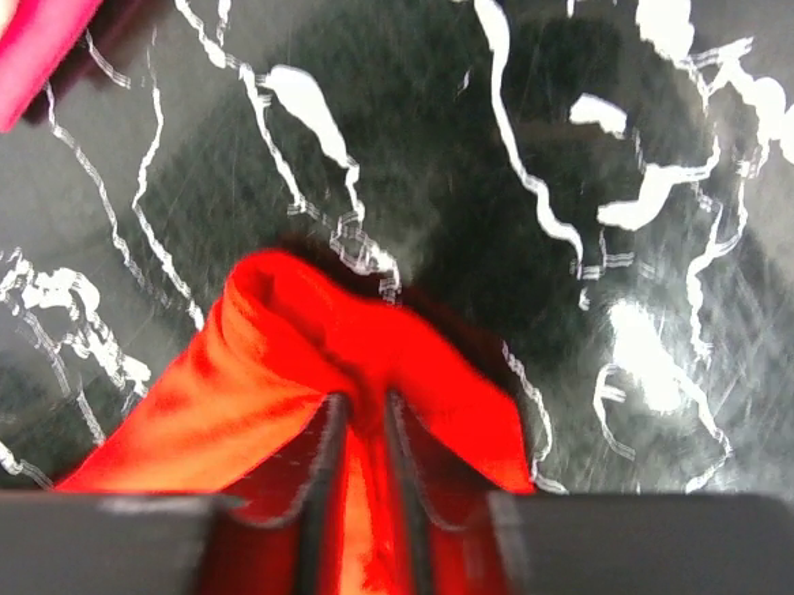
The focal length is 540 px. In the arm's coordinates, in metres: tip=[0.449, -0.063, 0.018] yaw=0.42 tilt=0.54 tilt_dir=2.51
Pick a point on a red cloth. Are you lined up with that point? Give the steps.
Red cloth: pixel (288, 339)
Where the gripper would land: (364, 402)
Gap right in the image: about -0.020 m
Gap up in the image: about 0.018 m
Image right, in the arm's axes = (cos(yaw), sin(yaw)) = (cos(0.42), sin(0.42)) = (0.913, 0.408)
Image up, in the arm's axes = (-sin(yaw), cos(yaw)) = (-0.408, 0.913)
Move = gap right * image right + gap up * image up = -0.020 * (0.913, 0.408) + 0.018 * (-0.408, 0.913) = (-0.026, 0.008) m
New position = tip + move = (0.449, -0.063) + (-0.026, 0.008) = (0.423, -0.055) m
Length of the move = sqrt((-0.026)^2 + 0.008^2) = 0.027 m
Lined up (within 0.02 m)? 0.027 >= 0.02, so no
